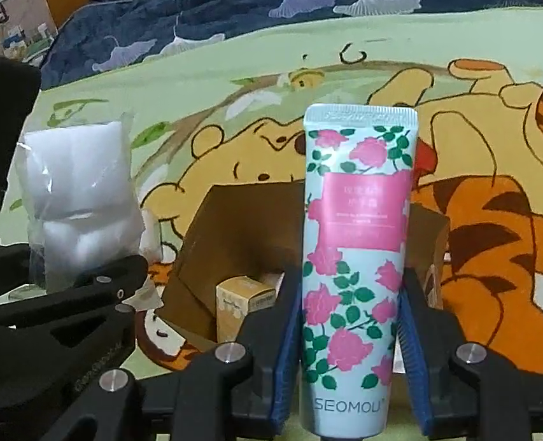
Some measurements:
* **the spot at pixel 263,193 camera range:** 384mm
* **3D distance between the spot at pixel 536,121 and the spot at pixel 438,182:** 254mm
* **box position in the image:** 230,231
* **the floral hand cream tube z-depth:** 107mm
